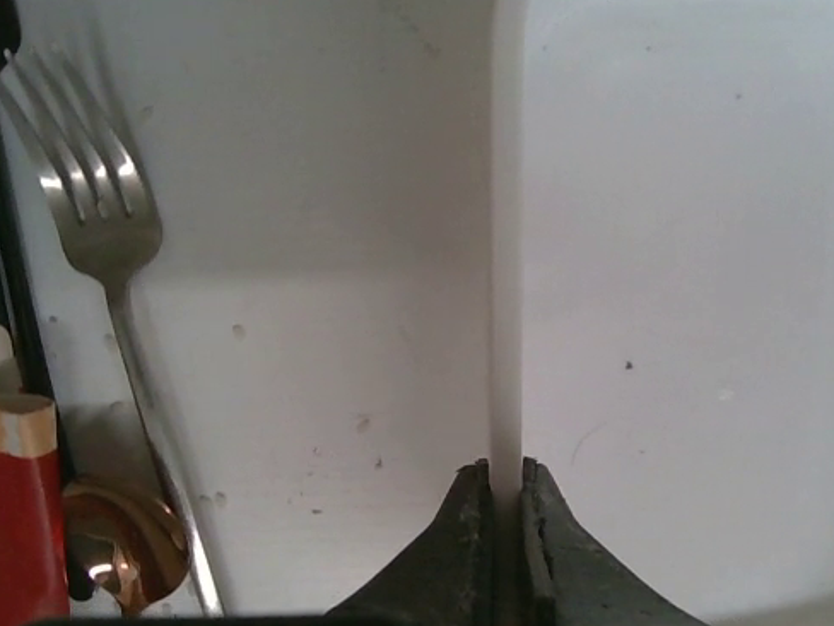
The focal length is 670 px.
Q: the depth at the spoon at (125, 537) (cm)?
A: Around 18.8 cm
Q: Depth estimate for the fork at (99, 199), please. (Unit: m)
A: Around 0.178 m
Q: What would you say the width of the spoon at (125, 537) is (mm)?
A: Around 28 mm
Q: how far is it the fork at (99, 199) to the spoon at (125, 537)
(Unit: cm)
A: Around 9.4 cm
